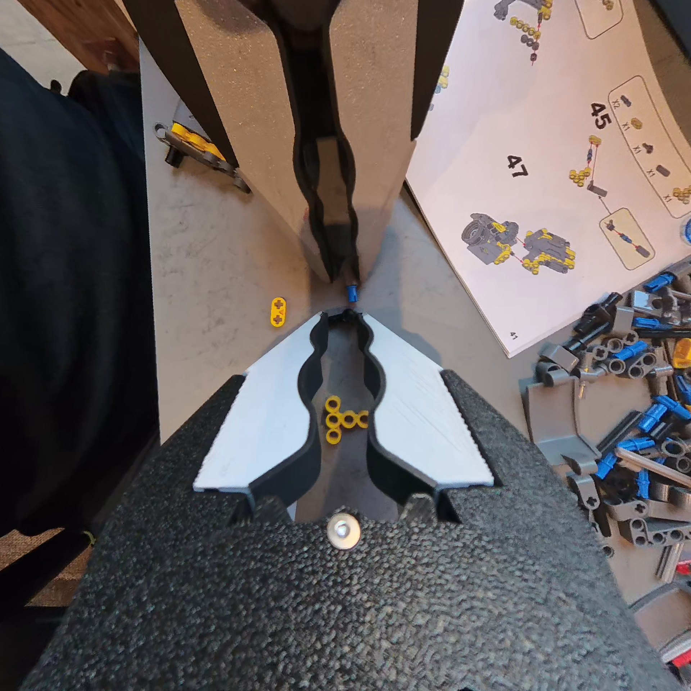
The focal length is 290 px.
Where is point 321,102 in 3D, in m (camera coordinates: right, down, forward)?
(-0.012, -0.127, 0.151)

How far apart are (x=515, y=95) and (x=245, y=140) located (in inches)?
5.43

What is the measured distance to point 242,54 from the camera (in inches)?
3.34

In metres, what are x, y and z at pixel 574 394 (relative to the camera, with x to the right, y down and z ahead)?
(0.112, 0.024, 0.142)

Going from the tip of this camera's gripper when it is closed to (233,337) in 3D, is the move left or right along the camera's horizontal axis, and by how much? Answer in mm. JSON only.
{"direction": "left", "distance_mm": 61}

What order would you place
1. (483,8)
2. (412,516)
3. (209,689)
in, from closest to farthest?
(209,689), (412,516), (483,8)

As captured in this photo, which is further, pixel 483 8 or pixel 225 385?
pixel 483 8

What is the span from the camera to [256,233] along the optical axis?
158 mm

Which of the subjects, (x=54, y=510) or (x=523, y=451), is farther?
(x=54, y=510)

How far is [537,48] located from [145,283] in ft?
0.847

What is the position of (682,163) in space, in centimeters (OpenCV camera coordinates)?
(16.7, -9.0, 14.4)

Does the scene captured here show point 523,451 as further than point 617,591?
Yes

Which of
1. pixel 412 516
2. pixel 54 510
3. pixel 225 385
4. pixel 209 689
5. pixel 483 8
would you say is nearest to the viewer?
pixel 209 689

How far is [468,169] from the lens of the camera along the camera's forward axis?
0.148 meters

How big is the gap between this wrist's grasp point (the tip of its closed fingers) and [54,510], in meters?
0.285

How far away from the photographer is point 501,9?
0.138 metres

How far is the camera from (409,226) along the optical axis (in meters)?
0.153

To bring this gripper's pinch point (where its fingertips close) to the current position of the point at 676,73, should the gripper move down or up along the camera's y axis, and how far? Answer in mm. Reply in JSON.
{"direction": "up", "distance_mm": 121}

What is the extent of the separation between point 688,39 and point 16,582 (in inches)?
24.93

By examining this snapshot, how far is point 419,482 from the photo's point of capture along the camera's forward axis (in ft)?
0.212

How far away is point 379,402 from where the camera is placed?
0.304 ft

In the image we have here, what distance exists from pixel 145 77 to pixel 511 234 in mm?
215

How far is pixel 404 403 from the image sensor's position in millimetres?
84

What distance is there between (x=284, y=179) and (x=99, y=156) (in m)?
0.176

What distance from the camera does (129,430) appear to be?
227 mm

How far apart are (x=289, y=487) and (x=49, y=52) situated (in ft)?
5.003

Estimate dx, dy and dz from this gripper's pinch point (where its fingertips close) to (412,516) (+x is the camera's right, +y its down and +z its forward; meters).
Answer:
(0.014, 0.048, -0.096)
